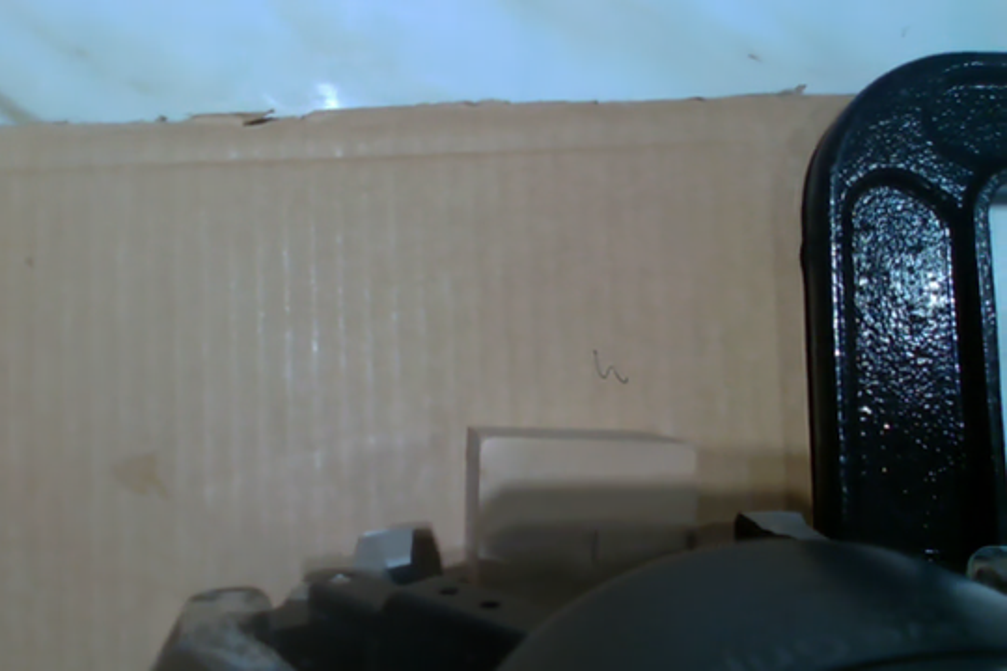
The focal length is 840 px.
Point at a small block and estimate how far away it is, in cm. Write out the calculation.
Position in the image: (582, 494)
Endpoints: (467, 501), (698, 508)
Apparent span = sqrt((698 - 467)^2 + (508 - 501)^2) = 231 px
True span ≈ 5.8 cm
Depth = focal length * true span / apparent span = 840 * 5.8 / 231 = 21.1 cm
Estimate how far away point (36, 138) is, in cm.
25.2
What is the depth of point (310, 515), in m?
0.244
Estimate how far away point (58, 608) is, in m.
0.241
